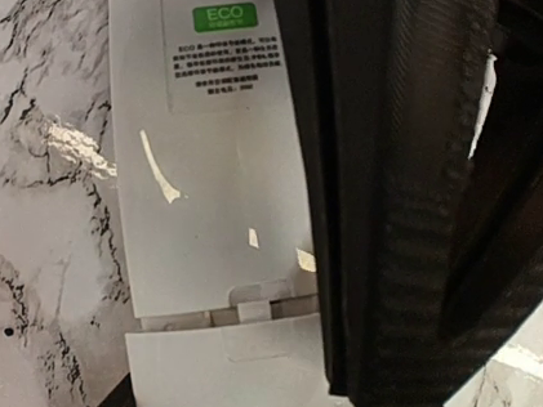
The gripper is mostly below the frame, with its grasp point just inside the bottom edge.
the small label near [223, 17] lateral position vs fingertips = 1.1 centimeters to the left
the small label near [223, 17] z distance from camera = 9.6 centimeters
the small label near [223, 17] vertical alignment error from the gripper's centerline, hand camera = 7.9 centimeters up
